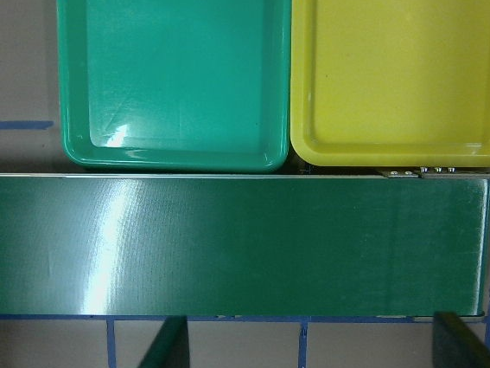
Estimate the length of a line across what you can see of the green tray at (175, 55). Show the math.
True span ~ 24.9 cm
Opposite edges: (60, 70), (289, 70)
Apparent span = 289 - 60 = 229 px
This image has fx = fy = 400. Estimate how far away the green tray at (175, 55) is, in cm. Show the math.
Distance = focal length * true span / apparent span = 400 * 24.9 / 229 = 43.5 cm
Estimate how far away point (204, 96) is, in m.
0.461
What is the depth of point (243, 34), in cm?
45.1
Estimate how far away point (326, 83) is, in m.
0.460
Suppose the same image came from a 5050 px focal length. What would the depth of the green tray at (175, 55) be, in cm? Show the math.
Distance = focal length * true span / apparent span = 5050 * 24.9 / 229 = 549.1 cm
